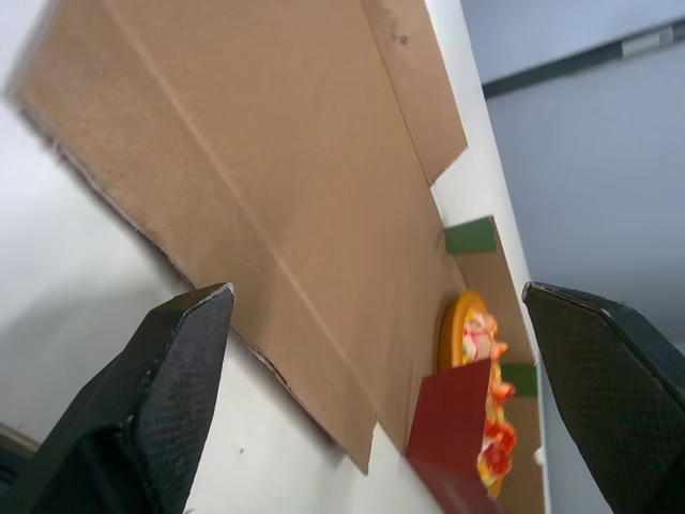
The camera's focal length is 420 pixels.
I'd like the distance from the camera to the spot at pixel 483,261. [centimetres]
=> Approx. 37.3 centimetres.
I'd like the distance from the camera to the spot at pixel 481,420. [centimetres]
=> Approx. 23.0 centimetres.
I'd like the distance from the camera to the spot at pixel 315,330. [centimetres]
=> Approx. 16.8 centimetres.
I'd like the distance from the camera to the spot at pixel 51,46. [centimetres]
=> Approx. 9.1 centimetres.
I'd like the distance from the camera to the spot at pixel 250,218. [centimetres]
=> Approx. 14.2 centimetres.
I'd like the distance from the camera to the spot at pixel 317,365. [centimetres]
=> Approx. 16.6 centimetres.
Estimate how far from the lens the spot at pixel 154,268 is. [centimetres]
=> Approx. 10.8 centimetres.
